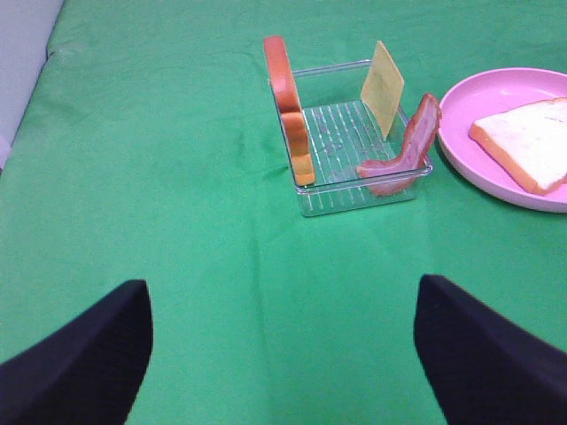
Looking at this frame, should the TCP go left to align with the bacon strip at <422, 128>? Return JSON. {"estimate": false}
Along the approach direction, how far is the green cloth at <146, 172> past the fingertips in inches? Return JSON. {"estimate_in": 15.0}
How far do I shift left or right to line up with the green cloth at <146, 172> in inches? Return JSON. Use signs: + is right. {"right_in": -5.9}
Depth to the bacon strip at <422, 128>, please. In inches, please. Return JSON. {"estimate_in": 16.8}
